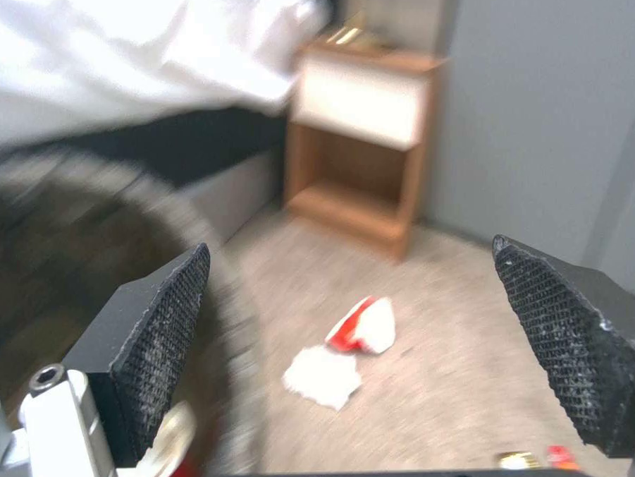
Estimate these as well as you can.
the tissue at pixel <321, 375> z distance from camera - 663 mm
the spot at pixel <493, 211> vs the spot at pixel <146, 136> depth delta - 460 mm
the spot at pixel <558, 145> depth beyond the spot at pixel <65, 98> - 458 mm
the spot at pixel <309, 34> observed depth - 1019 mm
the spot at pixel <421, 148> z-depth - 931 mm
